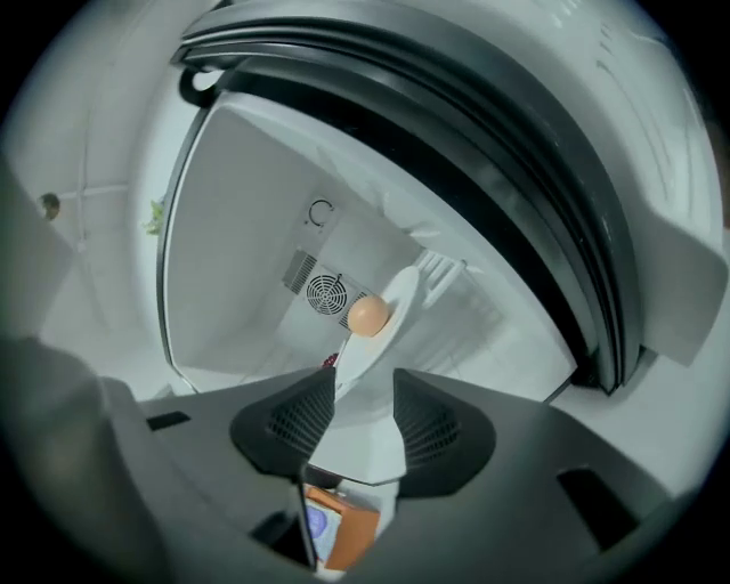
Query: How far from pixel (x=395, y=268) is the pale round bun at (x=367, y=314) (metres)?
Result: 0.152 meters
Query: How far from pixel (x=248, y=183) is pixel (x=229, y=196) (metres)?
Result: 0.026 meters
Query: How far from pixel (x=356, y=419) is pixel (x=262, y=342) (metres)?
Result: 0.268 meters
Query: How far from pixel (x=415, y=364) is pixel (x=362, y=149) (metres)?
Result: 0.385 meters
Query: Say the depth of pixel (x=356, y=419). Use metres.
Result: 0.321 meters
Query: between the pale round bun at (x=367, y=314) and pixel (x=262, y=342) which is further from camera
Result: Pixel (x=262, y=342)
Query: depth of pixel (x=248, y=183)
Use metres.
Result: 0.156 meters
